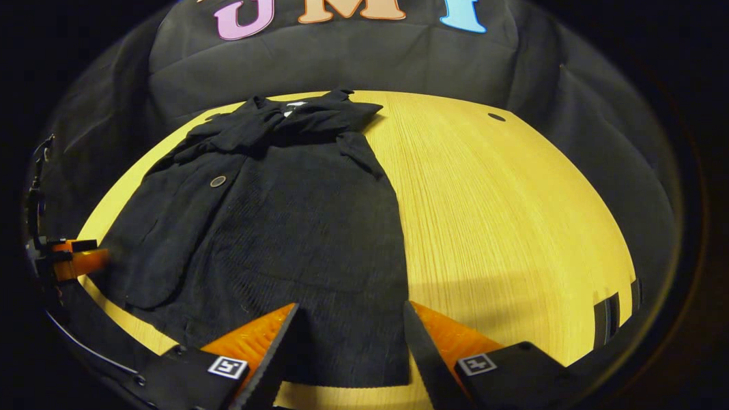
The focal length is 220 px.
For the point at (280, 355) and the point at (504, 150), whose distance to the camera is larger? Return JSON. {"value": "point at (504, 150)"}
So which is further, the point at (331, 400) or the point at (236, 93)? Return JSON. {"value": "point at (236, 93)"}
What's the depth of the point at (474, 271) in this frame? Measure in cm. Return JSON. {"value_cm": 17.1}
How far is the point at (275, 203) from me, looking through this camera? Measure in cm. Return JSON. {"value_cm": 21.7}
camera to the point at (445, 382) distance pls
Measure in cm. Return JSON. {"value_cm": 5.9}
